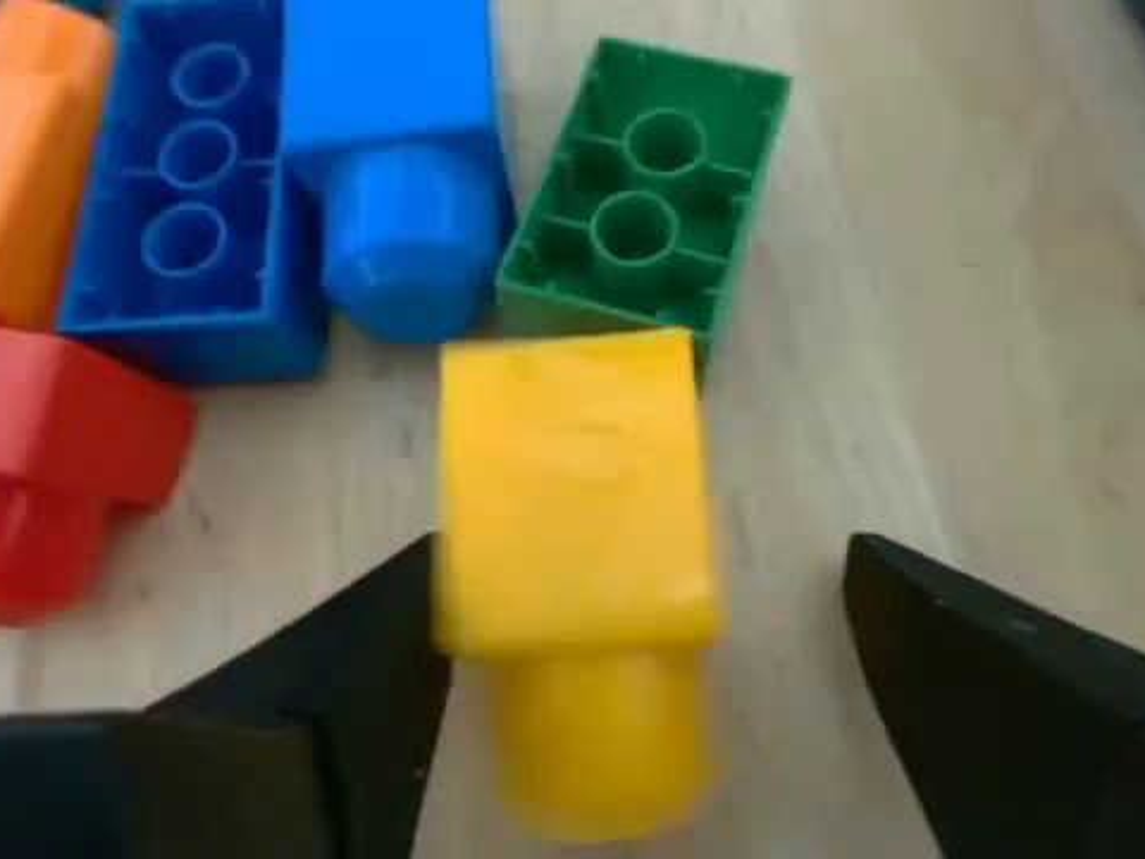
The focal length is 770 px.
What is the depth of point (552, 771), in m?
0.08
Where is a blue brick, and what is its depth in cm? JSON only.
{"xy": [189, 297], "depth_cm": 11.1}
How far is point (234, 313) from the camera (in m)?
0.11
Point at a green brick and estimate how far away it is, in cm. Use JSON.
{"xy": [630, 242], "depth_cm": 11.4}
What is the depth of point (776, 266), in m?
0.13
